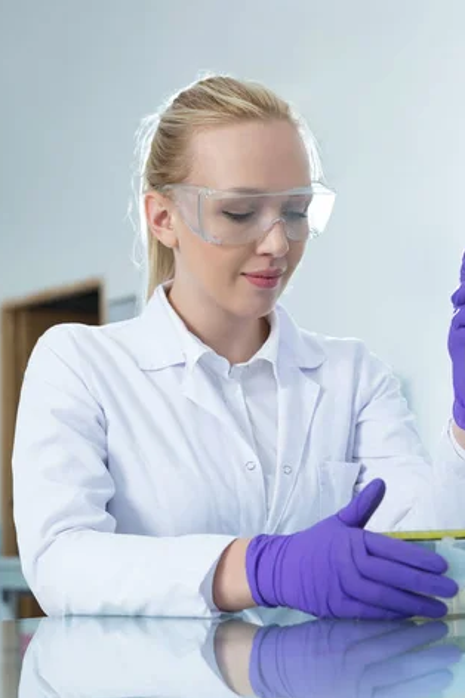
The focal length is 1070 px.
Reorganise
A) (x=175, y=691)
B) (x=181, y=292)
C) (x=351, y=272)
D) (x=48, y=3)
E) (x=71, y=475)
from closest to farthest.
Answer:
(x=175, y=691), (x=71, y=475), (x=181, y=292), (x=351, y=272), (x=48, y=3)

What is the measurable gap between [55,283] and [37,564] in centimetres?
444

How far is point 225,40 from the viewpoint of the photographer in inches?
193

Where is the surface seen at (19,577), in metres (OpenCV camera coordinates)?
(-1.07, 1.15, 5.36)

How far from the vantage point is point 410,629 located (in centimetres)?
106

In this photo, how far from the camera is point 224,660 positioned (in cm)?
84

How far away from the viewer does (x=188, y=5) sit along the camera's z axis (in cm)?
512

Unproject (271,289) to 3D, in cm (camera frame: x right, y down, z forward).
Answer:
(7, -10, 178)

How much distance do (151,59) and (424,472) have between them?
396cm

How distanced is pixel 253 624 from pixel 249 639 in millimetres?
155

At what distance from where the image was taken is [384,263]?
411 centimetres

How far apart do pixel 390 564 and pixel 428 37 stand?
10.8 feet

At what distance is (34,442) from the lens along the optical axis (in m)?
1.57

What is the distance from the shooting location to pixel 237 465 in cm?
173

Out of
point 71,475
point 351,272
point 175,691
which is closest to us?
point 175,691

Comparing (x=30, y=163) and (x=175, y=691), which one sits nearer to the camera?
(x=175, y=691)

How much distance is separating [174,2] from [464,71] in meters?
1.84

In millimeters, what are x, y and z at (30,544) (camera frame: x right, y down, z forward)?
(-283, 274, 1495)

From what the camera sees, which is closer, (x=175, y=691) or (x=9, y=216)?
(x=175, y=691)

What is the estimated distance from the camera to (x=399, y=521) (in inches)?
69.0

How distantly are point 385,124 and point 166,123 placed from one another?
7.80 feet

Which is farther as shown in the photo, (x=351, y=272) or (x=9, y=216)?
(x=9, y=216)

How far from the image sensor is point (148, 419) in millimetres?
1743
